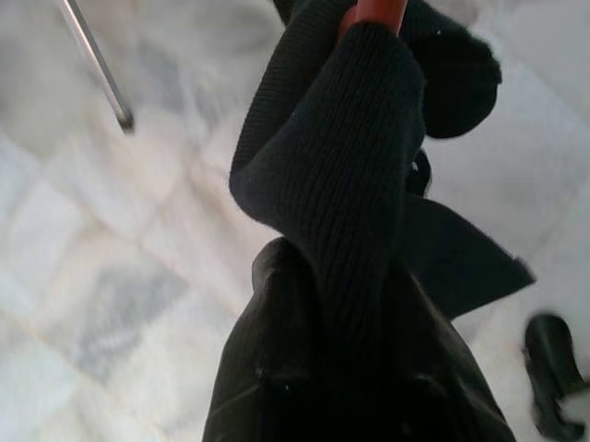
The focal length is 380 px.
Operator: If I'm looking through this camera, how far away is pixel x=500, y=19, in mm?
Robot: It's roughly 712 mm from the lens.
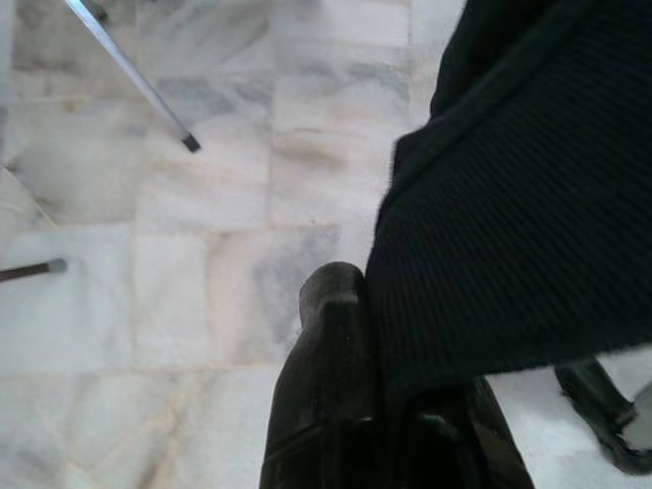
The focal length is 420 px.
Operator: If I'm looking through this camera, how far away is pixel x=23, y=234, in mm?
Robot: It's roughly 850 mm from the lens.
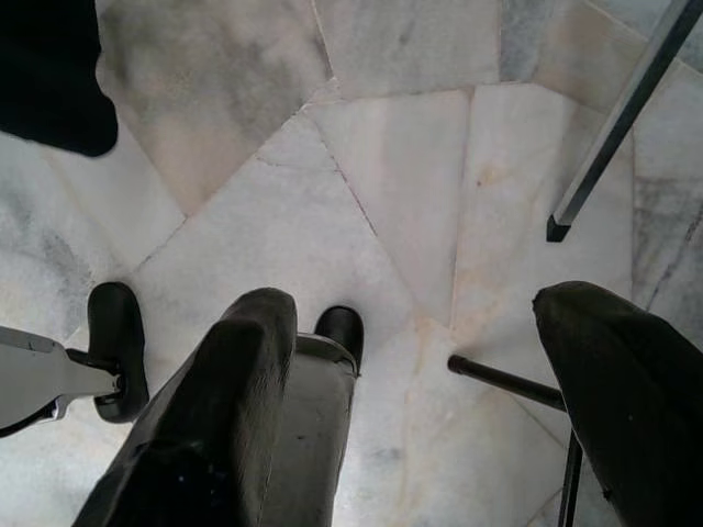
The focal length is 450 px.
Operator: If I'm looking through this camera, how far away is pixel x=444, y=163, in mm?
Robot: It's roughly 610 mm from the lens.
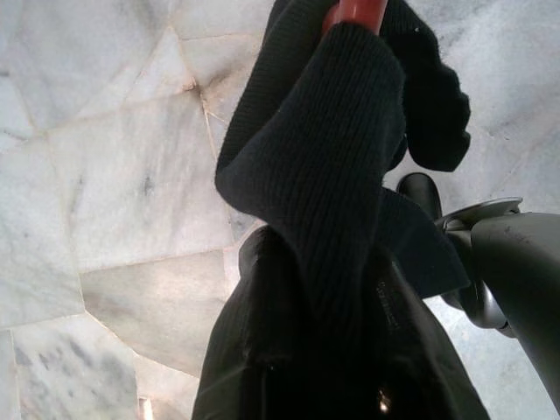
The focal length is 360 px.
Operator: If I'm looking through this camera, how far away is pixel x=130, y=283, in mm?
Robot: It's roughly 770 mm from the lens.
